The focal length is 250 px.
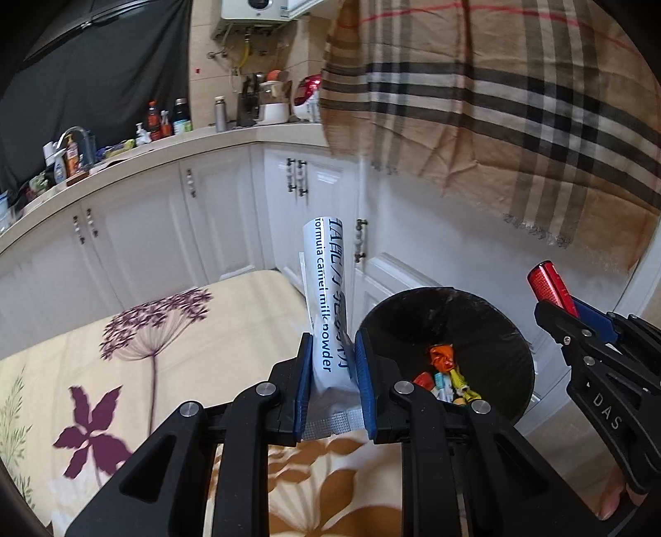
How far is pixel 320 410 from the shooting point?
0.092 m

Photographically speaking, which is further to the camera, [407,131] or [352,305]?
[352,305]

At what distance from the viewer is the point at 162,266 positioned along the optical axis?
0.898 meters

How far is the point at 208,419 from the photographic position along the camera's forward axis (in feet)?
0.216

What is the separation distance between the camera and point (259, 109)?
39.07 inches

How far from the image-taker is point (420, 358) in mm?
423

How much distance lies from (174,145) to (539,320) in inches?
40.85

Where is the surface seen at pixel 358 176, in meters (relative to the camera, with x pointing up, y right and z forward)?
(0.238, 0.058, 0.565)

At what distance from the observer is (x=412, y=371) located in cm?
39.8

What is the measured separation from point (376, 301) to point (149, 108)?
5.098 ft

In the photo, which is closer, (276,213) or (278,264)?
(276,213)

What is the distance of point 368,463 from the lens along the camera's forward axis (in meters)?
0.141

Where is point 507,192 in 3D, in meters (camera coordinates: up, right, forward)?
(0.113, 0.232, 0.266)

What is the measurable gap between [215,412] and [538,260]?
0.430 meters

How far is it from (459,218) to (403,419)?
0.414m

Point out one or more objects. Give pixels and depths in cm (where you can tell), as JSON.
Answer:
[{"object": "plaid cloth", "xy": [517, 103], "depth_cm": 19.5}, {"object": "bottle", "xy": [552, 287], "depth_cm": 11.8}, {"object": "white milk powder sachet", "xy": [329, 298], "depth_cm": 11.0}, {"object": "cluttered counter", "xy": [124, 145]}, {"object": "black trash bin", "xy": [488, 331], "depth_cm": 37.1}, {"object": "floral cloth", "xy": [124, 355], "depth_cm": 20.1}]

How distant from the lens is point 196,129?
3.662 feet

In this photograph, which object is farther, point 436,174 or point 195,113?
point 195,113
